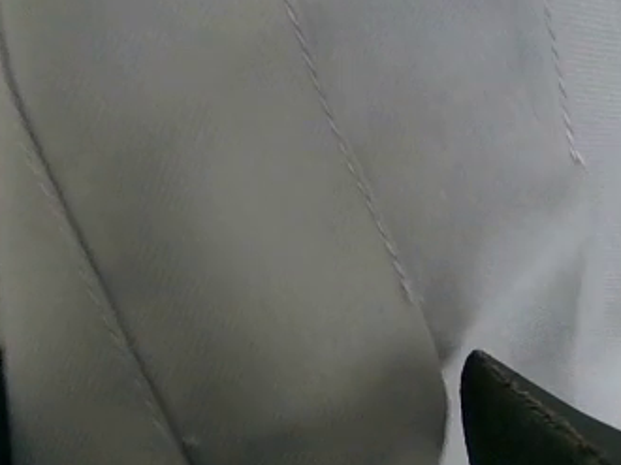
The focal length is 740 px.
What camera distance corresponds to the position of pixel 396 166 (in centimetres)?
13.9

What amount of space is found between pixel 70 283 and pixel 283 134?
42 mm

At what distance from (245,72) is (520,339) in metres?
0.088

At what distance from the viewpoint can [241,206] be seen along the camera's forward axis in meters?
0.122

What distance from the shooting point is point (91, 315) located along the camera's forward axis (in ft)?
0.373

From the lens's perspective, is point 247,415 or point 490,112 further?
point 490,112

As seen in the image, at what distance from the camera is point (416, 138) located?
14.1cm

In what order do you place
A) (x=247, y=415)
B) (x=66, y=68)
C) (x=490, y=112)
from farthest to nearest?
(x=490, y=112) > (x=247, y=415) > (x=66, y=68)

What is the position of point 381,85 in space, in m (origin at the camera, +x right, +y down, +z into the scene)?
(0.012, -0.026, 0.134)

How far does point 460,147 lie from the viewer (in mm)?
146

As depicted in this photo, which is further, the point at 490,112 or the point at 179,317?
the point at 490,112

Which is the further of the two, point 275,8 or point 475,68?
point 475,68

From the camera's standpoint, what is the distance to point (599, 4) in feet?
0.510

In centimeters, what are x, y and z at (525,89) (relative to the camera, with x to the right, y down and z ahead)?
(4.3, -2.8, 15.2)

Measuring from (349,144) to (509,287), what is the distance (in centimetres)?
5.1

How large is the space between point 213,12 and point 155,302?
46 mm

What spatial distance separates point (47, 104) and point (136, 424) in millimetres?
54

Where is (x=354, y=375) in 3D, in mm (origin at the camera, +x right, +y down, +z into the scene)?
(8, 27, 137)

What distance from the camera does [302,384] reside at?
5.17 inches

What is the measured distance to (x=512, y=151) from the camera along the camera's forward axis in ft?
0.501

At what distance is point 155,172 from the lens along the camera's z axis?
0.374 feet

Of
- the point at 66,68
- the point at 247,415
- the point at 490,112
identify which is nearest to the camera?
the point at 66,68

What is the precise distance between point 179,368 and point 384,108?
0.192ft
